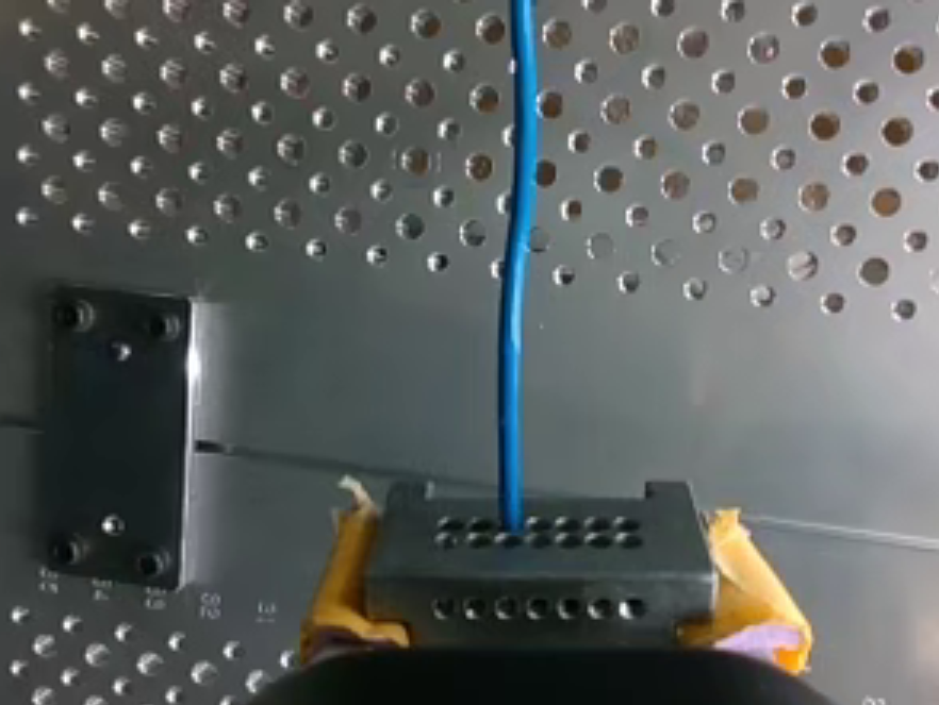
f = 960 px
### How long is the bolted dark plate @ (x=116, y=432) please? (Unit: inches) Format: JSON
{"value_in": 3.8}

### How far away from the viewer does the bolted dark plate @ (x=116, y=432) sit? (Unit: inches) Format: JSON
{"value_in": 12.7}

